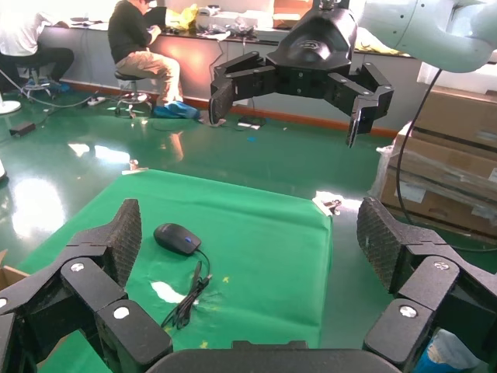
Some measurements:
The mouse length? Give it in cm.
9.7
Confirm or deny: the mouse is wider than 10 centimetres. Reply YES or NO.
NO.
